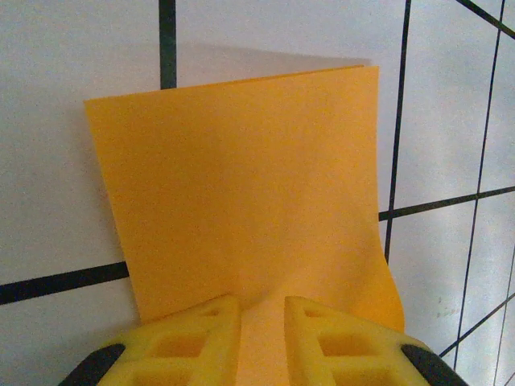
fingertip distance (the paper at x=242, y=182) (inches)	1.5
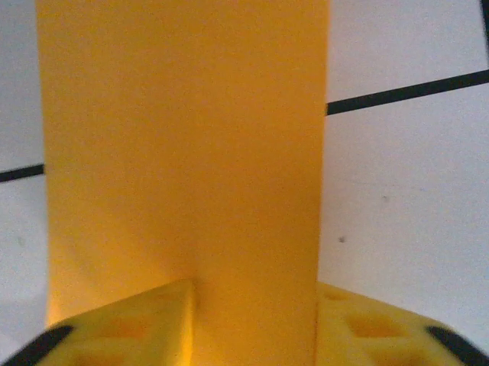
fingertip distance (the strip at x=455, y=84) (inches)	3.7
